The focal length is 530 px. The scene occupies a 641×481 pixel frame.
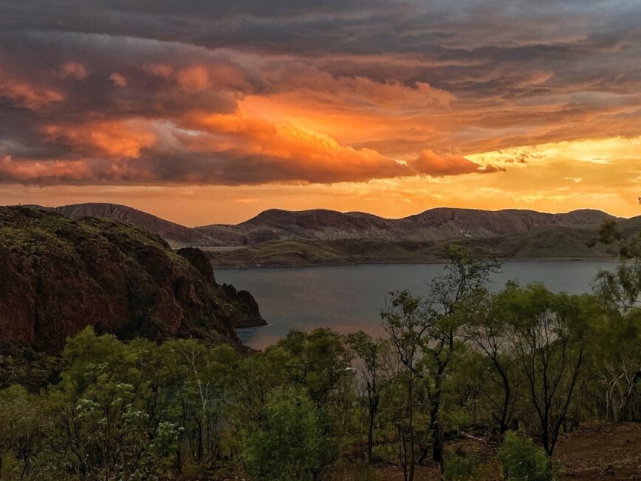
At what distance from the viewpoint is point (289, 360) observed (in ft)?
127

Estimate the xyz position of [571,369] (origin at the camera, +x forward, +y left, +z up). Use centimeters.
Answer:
(4264, -2042, -1046)

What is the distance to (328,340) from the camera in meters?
40.4

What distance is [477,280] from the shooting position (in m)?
32.2

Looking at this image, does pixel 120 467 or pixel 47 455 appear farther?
pixel 47 455

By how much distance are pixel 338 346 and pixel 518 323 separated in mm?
14227

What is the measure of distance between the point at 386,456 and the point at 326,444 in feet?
53.5

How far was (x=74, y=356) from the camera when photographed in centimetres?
5828

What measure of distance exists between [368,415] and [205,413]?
13.9 metres

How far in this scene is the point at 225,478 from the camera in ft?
107

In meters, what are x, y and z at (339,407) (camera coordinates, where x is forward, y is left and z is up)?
(38.79, -1.37, -12.22)

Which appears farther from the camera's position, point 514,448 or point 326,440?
point 326,440

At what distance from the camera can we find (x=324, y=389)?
37002 millimetres

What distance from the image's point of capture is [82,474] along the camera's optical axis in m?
16.9

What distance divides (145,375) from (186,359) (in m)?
12.3

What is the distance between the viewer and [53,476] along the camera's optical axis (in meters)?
23.9

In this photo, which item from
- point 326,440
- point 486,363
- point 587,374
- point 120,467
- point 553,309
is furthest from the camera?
point 587,374

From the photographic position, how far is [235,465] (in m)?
39.2

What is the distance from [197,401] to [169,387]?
3.86 meters

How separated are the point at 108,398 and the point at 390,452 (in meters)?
21.8

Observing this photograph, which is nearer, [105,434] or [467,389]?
[105,434]

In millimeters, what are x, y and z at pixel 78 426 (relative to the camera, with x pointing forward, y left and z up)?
(18753, 8432, -6479)

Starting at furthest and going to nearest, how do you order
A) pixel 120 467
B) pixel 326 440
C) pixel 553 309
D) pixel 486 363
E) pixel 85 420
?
pixel 486 363, pixel 553 309, pixel 326 440, pixel 85 420, pixel 120 467
